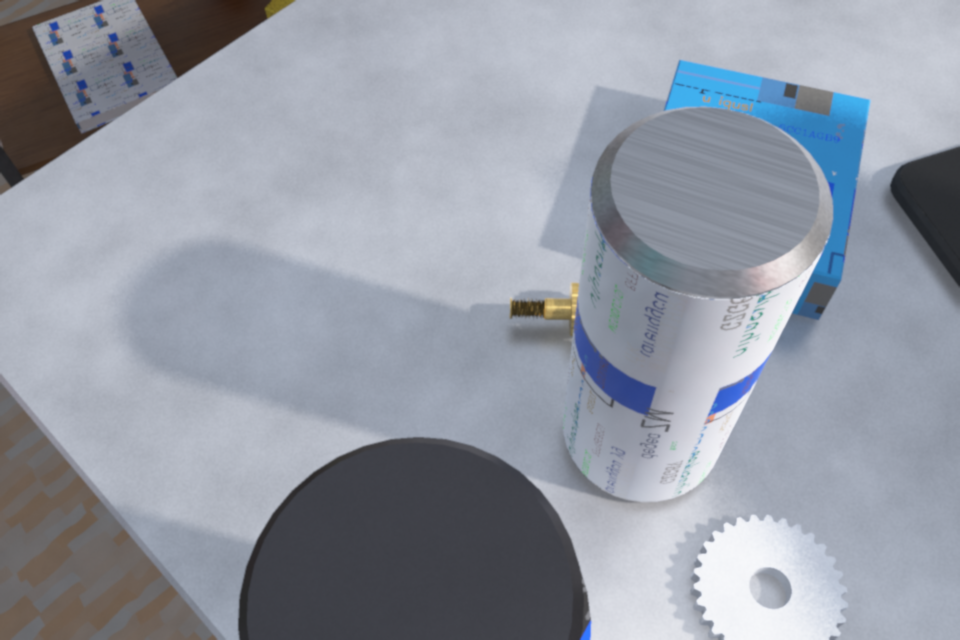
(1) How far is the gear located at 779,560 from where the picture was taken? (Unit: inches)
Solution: It's about 11.4 in away.
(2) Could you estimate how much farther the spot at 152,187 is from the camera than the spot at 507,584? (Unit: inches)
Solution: Roughly 8.7 in farther from the camera.
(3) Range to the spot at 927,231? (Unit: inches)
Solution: It's roughly 13.8 in from the lens.
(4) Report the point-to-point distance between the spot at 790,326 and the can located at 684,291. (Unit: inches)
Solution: They're about 6.3 in apart.
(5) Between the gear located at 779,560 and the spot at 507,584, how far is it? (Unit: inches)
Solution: Roughly 6.3 in in a straight line.
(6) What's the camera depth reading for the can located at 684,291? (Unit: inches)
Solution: Roughly 7.7 in.
